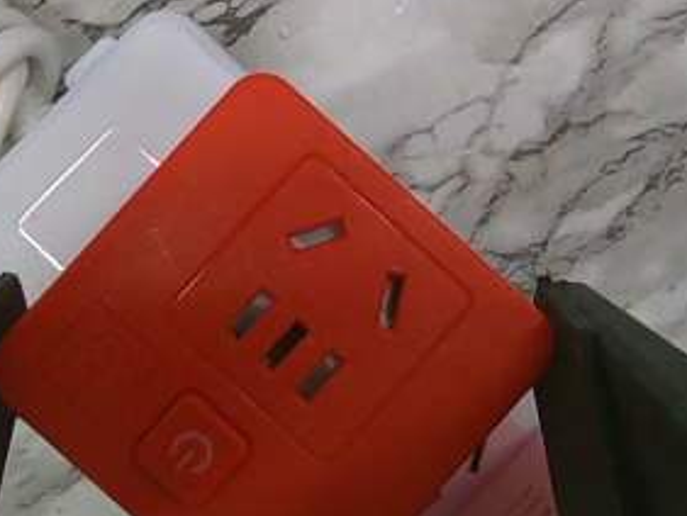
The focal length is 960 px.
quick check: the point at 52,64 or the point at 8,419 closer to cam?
the point at 8,419
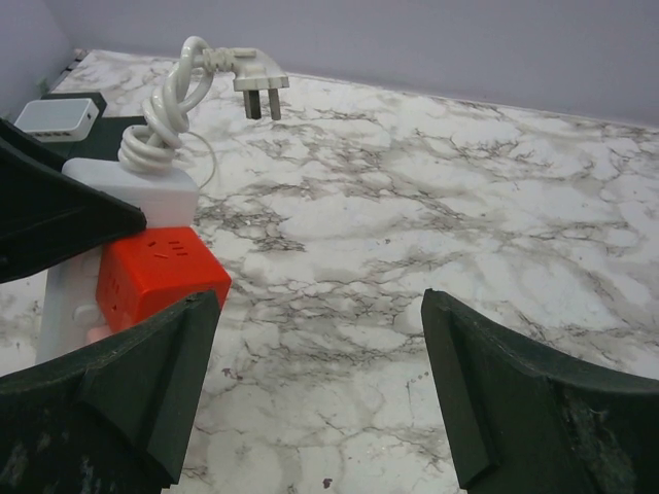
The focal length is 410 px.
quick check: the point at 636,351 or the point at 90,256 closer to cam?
the point at 90,256
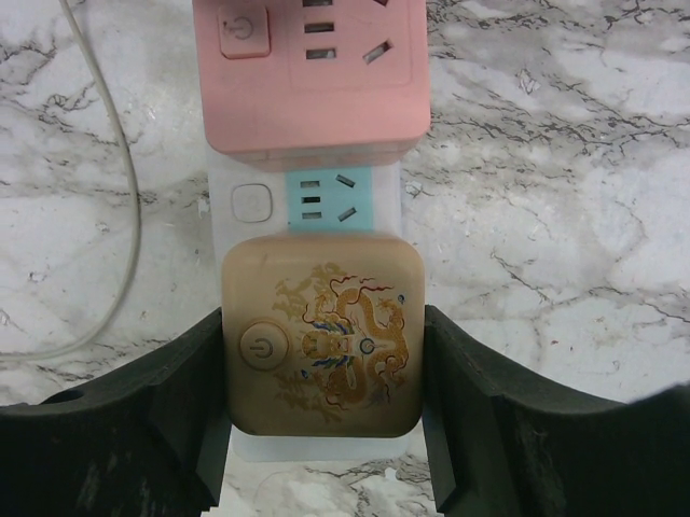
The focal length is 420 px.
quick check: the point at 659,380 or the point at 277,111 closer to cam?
the point at 277,111
